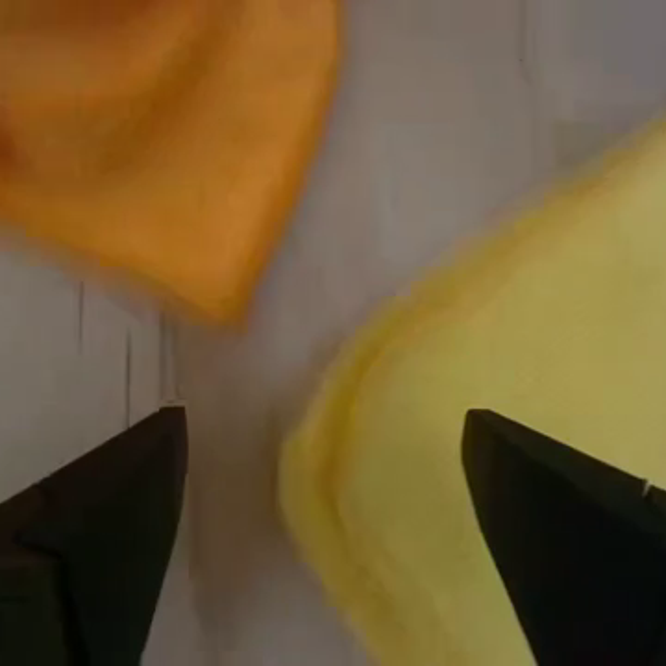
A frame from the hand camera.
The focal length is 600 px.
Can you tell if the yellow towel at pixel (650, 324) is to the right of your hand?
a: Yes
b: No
a: Yes
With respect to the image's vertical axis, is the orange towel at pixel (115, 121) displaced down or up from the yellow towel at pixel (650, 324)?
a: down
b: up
b: up
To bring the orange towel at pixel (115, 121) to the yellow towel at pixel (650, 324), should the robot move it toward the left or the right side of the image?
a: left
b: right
b: right
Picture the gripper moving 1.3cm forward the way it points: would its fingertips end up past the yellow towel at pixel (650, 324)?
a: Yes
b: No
b: No
